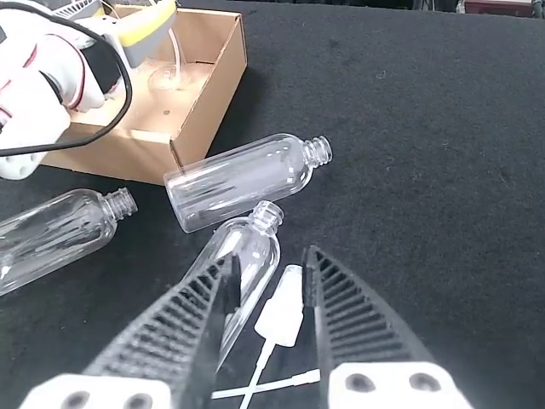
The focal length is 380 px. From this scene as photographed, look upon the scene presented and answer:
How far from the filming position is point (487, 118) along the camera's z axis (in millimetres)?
290

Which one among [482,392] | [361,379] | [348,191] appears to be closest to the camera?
[361,379]

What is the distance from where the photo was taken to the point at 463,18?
1.165 ft

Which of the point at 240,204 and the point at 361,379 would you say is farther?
the point at 240,204

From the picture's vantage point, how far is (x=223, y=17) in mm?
307

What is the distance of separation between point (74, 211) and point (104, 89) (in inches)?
3.05

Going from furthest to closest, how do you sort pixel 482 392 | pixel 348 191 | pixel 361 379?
pixel 348 191 → pixel 482 392 → pixel 361 379

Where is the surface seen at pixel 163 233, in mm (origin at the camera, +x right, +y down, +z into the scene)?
(-78, 19, 257)

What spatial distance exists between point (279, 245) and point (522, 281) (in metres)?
0.143

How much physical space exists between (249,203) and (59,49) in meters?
0.134

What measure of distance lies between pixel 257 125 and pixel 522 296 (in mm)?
210

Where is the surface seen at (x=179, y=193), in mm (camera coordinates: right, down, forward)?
(-62, -7, 237)

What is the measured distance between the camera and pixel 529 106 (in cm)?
29.3

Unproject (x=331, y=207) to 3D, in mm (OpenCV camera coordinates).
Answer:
(35, 2, 258)

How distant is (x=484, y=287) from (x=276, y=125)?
0.596 feet

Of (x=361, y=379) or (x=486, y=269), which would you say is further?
(x=486, y=269)

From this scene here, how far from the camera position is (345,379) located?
0.240ft

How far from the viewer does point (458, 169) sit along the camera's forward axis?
267 mm

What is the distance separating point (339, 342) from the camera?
0.292 ft

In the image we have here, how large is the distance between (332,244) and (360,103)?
0.422ft

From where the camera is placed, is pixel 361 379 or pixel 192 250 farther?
pixel 192 250

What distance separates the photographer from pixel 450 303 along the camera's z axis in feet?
0.718

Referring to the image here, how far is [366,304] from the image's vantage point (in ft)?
0.333
